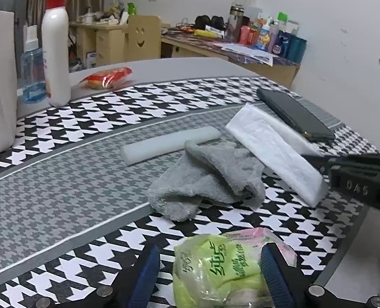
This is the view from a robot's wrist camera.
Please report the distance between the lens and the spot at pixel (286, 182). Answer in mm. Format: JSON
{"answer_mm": 202}
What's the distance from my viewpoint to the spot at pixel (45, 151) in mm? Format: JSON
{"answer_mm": 203}
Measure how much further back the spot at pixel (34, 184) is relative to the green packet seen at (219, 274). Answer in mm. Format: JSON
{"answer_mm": 65}
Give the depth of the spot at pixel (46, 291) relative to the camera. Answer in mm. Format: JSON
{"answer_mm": 97}
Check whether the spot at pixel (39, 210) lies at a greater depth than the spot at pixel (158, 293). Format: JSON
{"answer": true}
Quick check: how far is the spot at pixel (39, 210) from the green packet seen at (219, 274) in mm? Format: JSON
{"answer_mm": 145}
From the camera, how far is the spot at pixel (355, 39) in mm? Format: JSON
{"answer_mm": 744}
